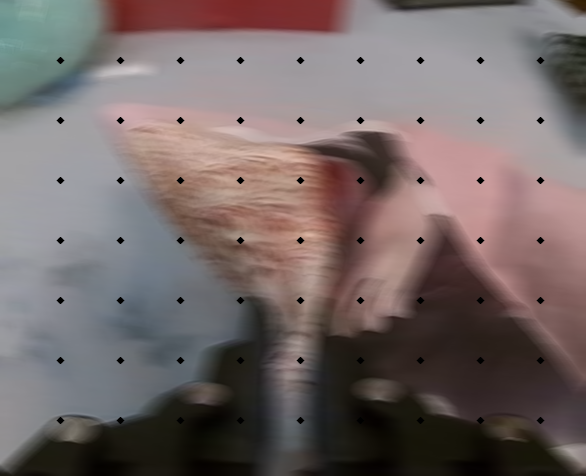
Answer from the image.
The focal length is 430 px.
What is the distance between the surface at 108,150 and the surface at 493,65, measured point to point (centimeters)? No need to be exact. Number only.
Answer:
42
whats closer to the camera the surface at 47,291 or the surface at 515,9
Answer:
surface at 47,291
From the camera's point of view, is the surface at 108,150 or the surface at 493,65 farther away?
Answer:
surface at 493,65
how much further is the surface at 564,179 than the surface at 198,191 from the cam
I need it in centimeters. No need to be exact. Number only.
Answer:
21
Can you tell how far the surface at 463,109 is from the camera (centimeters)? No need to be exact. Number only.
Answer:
38
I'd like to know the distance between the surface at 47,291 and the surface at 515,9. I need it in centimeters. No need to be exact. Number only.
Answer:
69
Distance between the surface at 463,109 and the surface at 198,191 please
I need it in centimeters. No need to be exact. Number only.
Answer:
34
